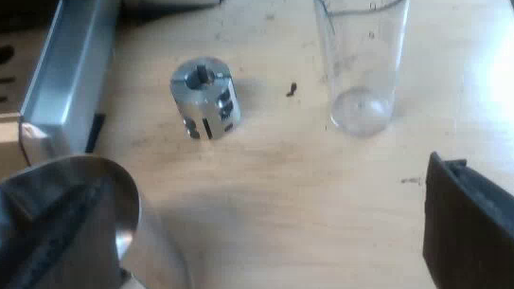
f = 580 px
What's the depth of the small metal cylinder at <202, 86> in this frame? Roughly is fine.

38 centimeters

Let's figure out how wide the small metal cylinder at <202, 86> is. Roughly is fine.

4 centimeters

